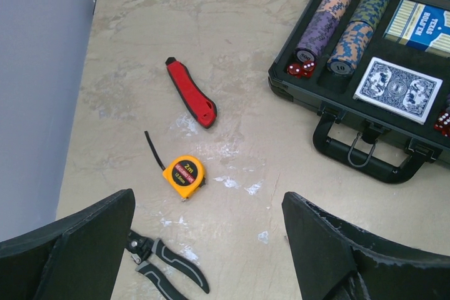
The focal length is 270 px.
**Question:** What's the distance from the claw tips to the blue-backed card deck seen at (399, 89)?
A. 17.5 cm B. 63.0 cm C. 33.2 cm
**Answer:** C. 33.2 cm

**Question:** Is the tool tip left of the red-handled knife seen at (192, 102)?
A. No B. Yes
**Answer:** A. No

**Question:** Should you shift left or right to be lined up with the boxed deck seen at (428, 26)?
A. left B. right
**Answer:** B. right

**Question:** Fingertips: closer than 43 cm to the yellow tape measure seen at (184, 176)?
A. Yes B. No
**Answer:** A. Yes

